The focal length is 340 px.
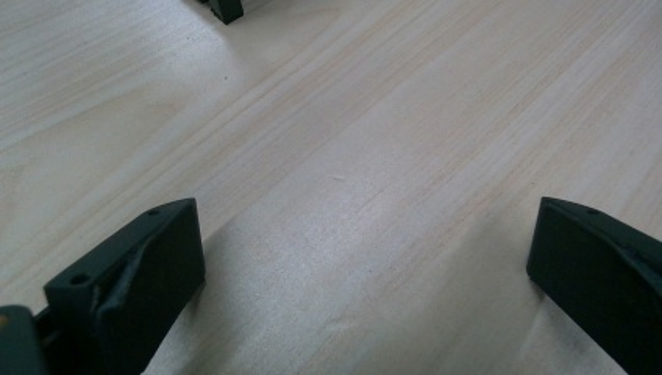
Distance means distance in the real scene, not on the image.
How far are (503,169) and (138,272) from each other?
13.6 cm

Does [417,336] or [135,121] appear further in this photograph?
[135,121]

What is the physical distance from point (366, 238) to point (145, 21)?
17.8cm

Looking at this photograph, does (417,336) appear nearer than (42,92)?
Yes

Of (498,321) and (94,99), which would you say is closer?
(498,321)

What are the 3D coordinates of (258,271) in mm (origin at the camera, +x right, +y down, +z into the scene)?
(-26, 30, 123)

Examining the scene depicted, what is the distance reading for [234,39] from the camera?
0.182m

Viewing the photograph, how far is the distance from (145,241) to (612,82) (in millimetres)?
206

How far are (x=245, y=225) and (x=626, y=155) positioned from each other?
16.1 cm

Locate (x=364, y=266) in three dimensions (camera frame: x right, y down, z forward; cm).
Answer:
(1.2, 2.9, 12.4)

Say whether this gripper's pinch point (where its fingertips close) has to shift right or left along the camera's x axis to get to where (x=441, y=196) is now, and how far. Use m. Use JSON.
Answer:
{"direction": "right", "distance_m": 0.035}

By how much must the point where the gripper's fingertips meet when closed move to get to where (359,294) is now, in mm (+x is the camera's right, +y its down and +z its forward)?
(1, 30, 6)

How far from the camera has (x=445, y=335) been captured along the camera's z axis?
114 mm

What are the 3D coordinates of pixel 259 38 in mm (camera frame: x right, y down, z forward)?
(-39, -81, 183)

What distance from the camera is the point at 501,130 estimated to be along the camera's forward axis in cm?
15.1

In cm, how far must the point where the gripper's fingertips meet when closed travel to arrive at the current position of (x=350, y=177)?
2.9

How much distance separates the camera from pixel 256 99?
16.1 cm

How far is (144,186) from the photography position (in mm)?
139

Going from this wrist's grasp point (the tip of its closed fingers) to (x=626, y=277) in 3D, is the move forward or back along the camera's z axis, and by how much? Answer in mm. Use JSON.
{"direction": "back", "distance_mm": 48}

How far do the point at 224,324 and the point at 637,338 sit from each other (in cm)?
11.1

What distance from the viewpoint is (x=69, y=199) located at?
0.136 meters

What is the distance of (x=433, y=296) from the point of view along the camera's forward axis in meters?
0.119

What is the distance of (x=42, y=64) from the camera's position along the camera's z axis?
174 mm

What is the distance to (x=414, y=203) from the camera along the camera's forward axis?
0.444 ft

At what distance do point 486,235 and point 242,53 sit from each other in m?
0.145
